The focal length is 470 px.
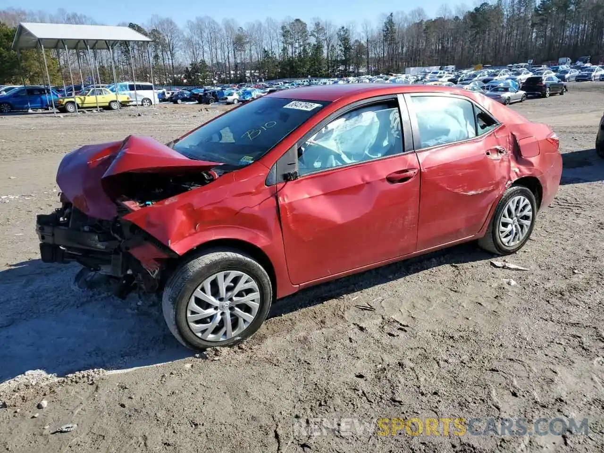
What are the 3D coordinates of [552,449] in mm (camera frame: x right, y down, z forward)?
(1314, 1171, 2463)

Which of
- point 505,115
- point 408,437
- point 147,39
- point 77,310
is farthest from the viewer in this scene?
point 147,39

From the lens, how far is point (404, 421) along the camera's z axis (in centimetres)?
267

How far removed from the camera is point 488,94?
30.0 meters

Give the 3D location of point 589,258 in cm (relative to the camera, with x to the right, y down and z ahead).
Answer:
(292, 33, 478)

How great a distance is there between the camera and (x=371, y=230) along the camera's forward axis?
12.3ft

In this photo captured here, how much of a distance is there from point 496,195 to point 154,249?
3180 millimetres

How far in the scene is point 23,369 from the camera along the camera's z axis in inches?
125

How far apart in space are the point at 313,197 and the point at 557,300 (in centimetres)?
230

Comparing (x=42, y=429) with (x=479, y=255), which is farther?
(x=479, y=255)

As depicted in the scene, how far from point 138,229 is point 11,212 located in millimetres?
4769

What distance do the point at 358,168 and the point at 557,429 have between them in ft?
6.98

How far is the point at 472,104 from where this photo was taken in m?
4.48

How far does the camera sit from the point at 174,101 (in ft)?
157

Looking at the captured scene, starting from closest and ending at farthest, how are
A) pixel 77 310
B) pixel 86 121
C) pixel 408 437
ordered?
pixel 408 437 → pixel 77 310 → pixel 86 121

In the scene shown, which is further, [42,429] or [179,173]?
[179,173]

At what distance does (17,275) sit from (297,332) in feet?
9.56

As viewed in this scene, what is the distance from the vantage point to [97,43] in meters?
33.2

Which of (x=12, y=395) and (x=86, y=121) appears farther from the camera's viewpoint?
(x=86, y=121)

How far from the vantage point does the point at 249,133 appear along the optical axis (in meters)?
3.86

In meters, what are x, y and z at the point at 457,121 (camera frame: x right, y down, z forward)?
(1.43, -0.97, 4.33)

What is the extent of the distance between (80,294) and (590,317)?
13.9 feet

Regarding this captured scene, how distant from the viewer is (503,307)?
3.89m
